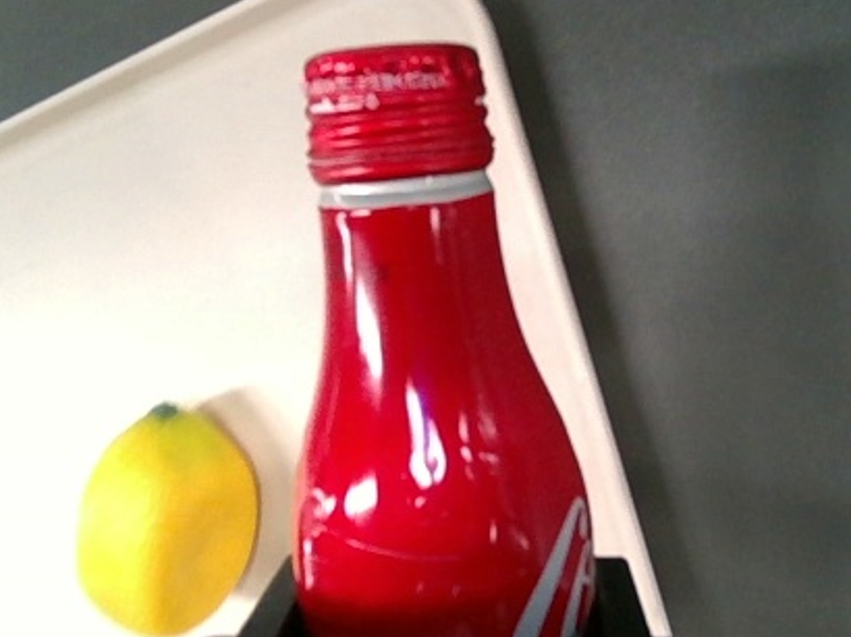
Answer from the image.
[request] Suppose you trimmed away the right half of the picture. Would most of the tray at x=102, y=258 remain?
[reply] yes
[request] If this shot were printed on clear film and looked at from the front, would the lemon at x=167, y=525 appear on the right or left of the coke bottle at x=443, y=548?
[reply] left
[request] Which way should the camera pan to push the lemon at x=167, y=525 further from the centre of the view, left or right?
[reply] right
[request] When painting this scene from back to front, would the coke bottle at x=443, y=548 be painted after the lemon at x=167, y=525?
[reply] yes
